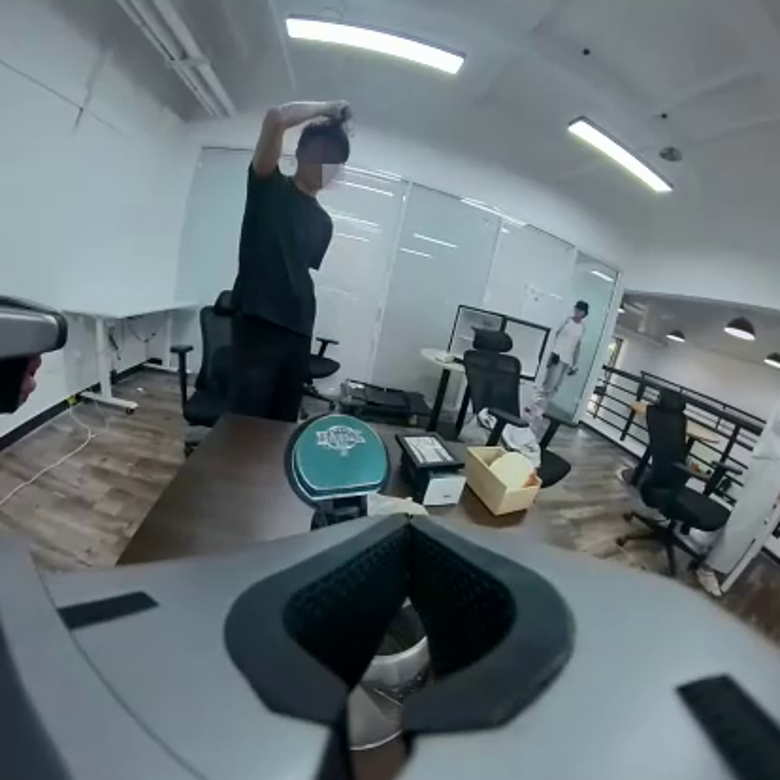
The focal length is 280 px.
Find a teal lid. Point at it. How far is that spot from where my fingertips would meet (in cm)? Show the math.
Where the fingertips would meet: pixel (396, 512), depth ≈ 10.7 cm
Teal lid: pixel (336, 455), depth ≈ 22.9 cm
Ahead = object depth − fingertip depth = 22.9 − 10.7 = 12.2 cm
Right of the fingertips ≈ -5.8 cm
Down from the fingertips ≈ 1.1 cm
Distance = √(ahead² + right² + down²) = √(12.2² + (-5.8)² + 1.1²) = 13.6 cm
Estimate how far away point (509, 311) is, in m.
3.25
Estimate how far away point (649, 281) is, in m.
3.11
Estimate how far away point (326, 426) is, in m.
0.24
